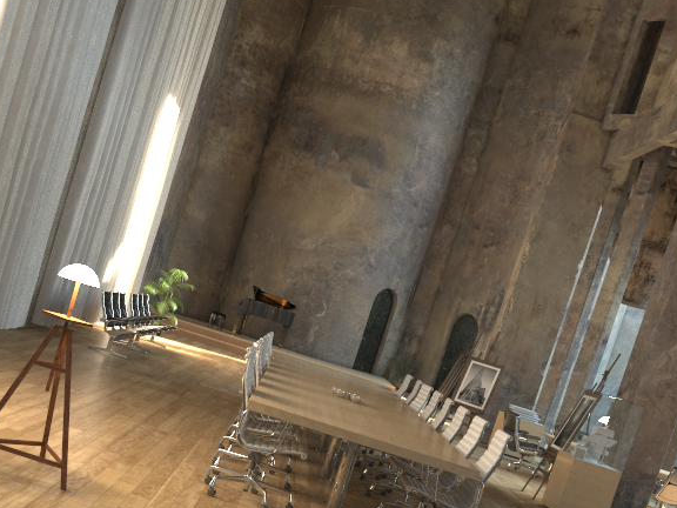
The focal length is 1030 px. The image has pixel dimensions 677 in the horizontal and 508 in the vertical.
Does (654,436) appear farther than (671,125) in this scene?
No

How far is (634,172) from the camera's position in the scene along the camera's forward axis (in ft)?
69.8

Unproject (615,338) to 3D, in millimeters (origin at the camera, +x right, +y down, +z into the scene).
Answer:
(7478, 2283, 28073)

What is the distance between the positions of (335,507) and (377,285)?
19.3m

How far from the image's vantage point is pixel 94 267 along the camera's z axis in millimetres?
17093

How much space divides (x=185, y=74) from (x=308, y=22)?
847 centimetres

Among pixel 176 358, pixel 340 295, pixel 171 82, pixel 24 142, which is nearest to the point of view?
pixel 24 142

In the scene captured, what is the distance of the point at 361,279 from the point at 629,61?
29.8 ft

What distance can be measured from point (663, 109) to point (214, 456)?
11.7 meters

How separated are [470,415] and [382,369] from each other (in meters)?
9.60

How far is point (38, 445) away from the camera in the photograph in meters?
6.34

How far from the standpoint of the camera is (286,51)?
92.0 ft

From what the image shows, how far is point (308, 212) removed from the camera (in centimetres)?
2656

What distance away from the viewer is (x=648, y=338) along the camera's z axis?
13273 millimetres

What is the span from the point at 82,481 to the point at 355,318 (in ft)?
67.0

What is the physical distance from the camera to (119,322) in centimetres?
1562

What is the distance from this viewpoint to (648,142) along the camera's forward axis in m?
17.6

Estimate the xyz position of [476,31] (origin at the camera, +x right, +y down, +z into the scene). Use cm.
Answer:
(351, -560, 2758)

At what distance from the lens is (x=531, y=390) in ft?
65.3

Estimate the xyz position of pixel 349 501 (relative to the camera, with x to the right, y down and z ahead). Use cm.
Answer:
(10, 208, 854)

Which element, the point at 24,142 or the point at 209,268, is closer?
the point at 24,142

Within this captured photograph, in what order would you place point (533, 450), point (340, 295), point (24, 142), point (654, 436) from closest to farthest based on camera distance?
point (24, 142)
point (654, 436)
point (533, 450)
point (340, 295)

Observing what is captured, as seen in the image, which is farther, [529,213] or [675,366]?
[529,213]
